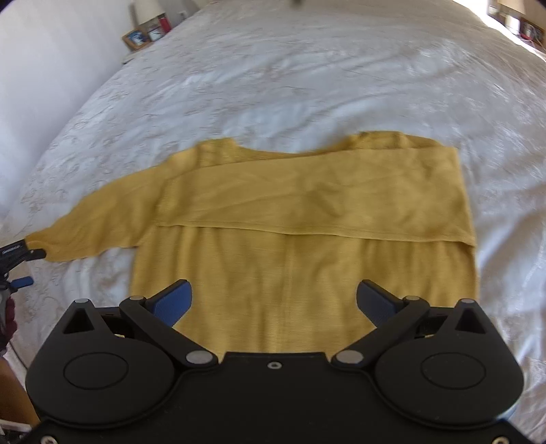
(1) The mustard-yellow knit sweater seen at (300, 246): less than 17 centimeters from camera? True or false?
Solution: False
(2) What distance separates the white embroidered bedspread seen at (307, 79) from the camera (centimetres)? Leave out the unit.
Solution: 39.5
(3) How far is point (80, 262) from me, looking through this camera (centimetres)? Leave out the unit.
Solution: 29.5
